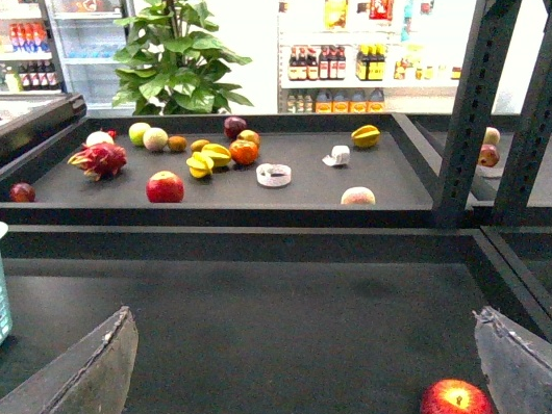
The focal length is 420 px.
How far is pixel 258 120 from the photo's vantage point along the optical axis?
151.1cm

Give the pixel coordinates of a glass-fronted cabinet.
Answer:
(84,11)

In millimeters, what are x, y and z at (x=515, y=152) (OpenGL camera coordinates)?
(451, 103, -797)

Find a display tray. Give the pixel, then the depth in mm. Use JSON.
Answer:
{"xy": [399, 183], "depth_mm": 1143}

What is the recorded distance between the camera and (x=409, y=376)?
583 mm

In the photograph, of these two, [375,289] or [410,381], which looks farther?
[375,289]

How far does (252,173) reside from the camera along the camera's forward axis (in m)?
1.21

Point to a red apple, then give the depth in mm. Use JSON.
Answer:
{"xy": [165, 187], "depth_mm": 997}

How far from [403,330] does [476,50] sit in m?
0.46

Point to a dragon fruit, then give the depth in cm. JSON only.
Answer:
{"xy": [100, 160], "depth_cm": 112.6}

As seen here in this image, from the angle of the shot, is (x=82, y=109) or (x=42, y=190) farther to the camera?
(x=82, y=109)

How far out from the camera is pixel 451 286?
29.85 inches

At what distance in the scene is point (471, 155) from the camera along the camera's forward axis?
0.77 m

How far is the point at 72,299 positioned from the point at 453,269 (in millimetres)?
712

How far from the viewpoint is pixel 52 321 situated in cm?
67.2

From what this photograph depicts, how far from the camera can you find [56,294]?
73.2 centimetres

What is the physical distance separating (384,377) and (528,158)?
500 mm

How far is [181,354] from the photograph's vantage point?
617 millimetres

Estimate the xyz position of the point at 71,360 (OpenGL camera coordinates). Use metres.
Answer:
(-0.039, -0.030, -0.077)

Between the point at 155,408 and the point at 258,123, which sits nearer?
the point at 155,408

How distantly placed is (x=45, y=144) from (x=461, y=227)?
1192mm
